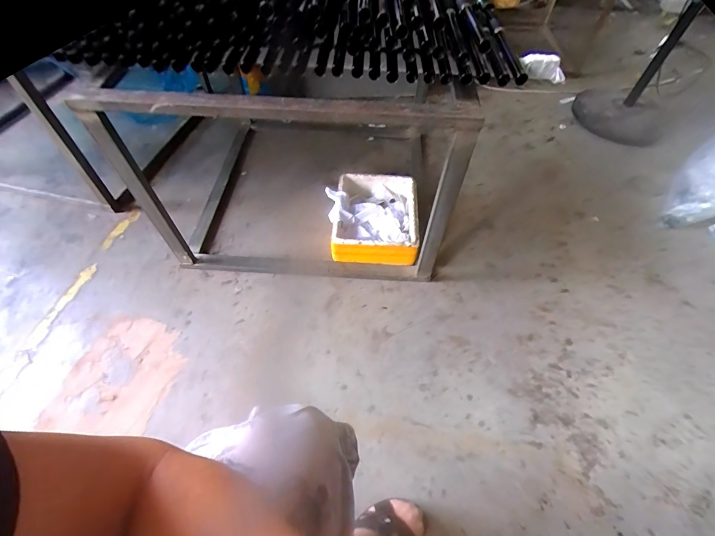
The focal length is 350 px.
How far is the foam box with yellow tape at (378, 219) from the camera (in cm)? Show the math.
Opposite edges: (328, 218), (418, 218)
Real span ≈ 26.5 cm
Span in the image = 418 − 328 = 90 px
Depth = focal length × real span / span in the image = 350 × 26.5 / 90 = 103.1 cm
